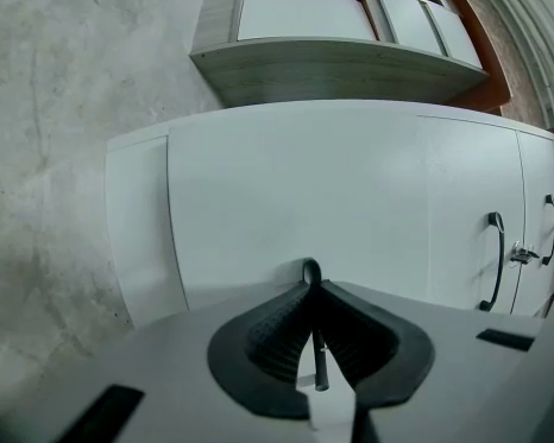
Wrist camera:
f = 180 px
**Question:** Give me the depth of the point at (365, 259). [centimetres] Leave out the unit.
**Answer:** 12.0

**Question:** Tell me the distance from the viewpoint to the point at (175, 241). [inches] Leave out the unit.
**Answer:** 5.2

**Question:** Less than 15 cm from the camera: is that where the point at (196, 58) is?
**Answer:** nope

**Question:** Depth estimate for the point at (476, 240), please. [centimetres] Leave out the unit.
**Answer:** 10.7

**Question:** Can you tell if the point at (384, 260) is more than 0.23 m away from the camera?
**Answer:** nope

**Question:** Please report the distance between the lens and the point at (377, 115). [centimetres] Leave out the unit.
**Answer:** 10.5

